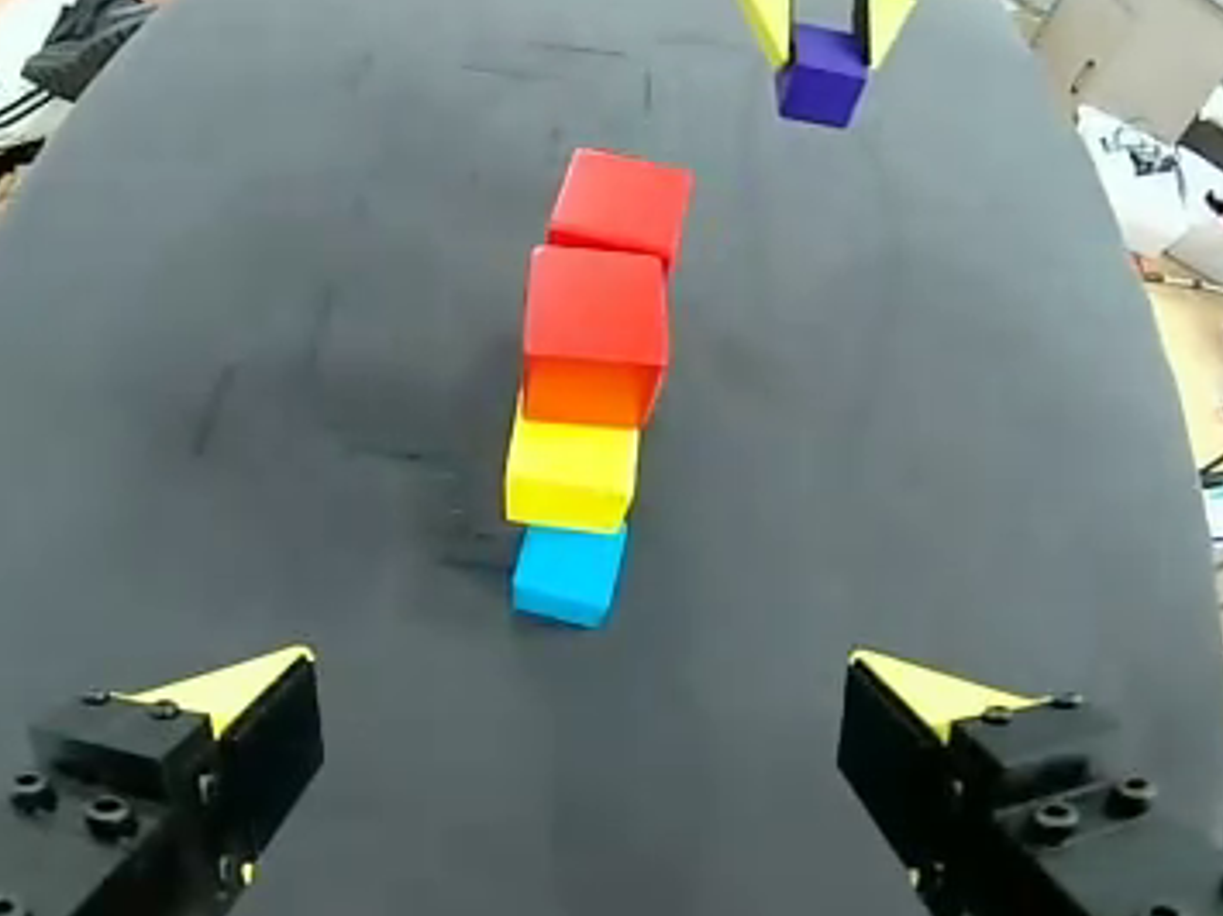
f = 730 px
To give the yellow cube at <570, 470> more sideways clearance from the purple cube at <825, 80>, which way should the yellow cube at <570, 470> be slid in the image, right or left?
left
When the purple cube at <825, 80> is pulled away from the red cube at <625, 201>, which side of the purple cube at <825, 80> goes last, left or right?
left
Treated as a south-up map, would the yellow cube at <570, 470> lie to the south of the purple cube at <825, 80>?
no
Which of the yellow cube at <570, 470> or the purple cube at <825, 80> would a wiper moving upward from the image's bottom border reach sooner?
the yellow cube
